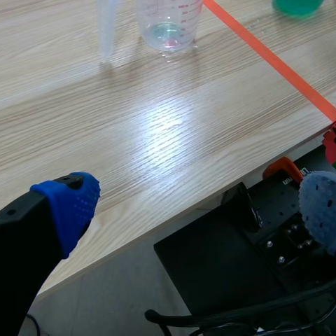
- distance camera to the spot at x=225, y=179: 272 mm
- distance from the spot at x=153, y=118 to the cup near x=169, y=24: 115 mm
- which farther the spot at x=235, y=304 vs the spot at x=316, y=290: the spot at x=235, y=304
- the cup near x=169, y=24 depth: 323 mm
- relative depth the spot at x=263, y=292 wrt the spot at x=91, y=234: 187 mm
